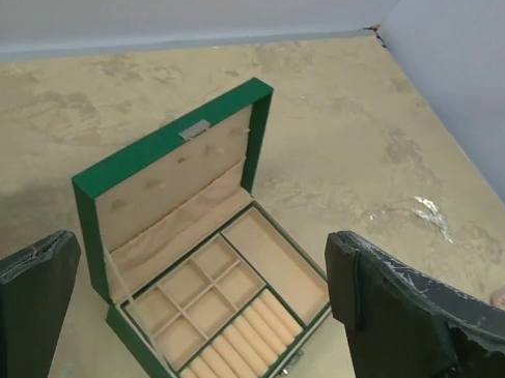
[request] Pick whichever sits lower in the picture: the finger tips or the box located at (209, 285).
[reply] The box located at (209, 285) is lower in the picture.
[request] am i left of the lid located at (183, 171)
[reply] No
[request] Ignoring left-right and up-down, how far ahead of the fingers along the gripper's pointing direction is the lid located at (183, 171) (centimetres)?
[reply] 22.3 centimetres along the approach axis.
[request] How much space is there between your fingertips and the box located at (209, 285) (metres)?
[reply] Something like 0.377 metres.
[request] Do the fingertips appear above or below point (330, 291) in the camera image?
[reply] The fingertips appear above point (330, 291) in the camera image.
